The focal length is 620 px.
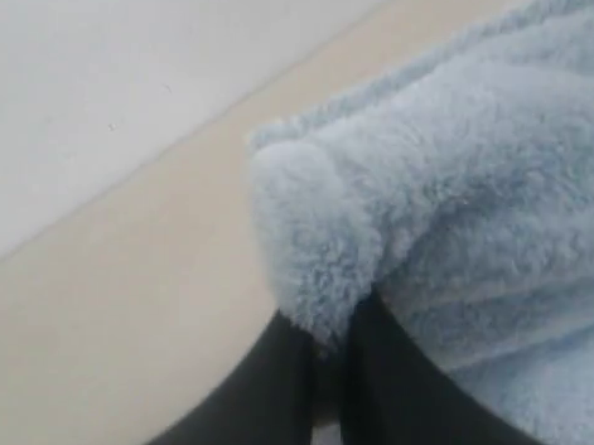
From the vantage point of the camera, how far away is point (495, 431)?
68 mm

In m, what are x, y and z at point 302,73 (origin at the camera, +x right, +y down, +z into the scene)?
(0.004, -0.125, 0.516)

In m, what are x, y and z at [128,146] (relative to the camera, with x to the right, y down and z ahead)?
(-0.135, -0.061, 0.505)

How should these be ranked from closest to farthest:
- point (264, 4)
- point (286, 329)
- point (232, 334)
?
point (286, 329) → point (232, 334) → point (264, 4)

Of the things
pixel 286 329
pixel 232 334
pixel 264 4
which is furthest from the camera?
pixel 264 4

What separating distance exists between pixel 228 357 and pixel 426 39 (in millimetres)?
283

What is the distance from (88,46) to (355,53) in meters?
0.204

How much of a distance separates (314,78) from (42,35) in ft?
0.665

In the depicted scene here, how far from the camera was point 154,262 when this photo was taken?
0.461 m

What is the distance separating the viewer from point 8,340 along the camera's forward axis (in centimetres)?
47.8

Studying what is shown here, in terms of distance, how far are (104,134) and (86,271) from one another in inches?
4.19

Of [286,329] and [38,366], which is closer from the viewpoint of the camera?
[286,329]

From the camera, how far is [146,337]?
16.71 inches

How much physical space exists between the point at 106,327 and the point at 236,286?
0.101m

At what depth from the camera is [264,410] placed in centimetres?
7.5

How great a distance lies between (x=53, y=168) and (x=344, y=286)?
428 millimetres

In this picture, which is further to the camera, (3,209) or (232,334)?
(3,209)

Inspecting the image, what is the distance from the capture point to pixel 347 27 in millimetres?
516

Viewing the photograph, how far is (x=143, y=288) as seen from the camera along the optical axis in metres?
0.451

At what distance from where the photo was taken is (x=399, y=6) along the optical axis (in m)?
0.513

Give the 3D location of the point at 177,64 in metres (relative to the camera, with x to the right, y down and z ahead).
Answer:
(-0.091, -0.121, 0.476)

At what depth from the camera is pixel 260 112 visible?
510mm
